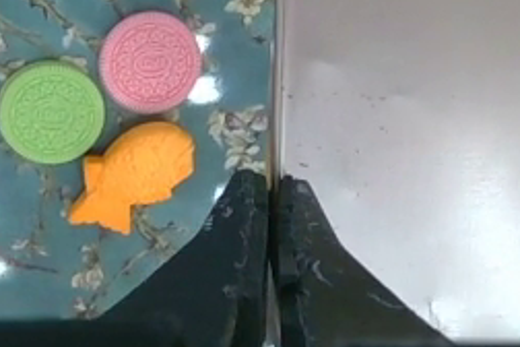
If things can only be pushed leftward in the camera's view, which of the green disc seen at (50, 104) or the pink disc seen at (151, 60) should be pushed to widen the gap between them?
The green disc.
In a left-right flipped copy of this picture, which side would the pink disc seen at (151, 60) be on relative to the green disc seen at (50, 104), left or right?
Left.
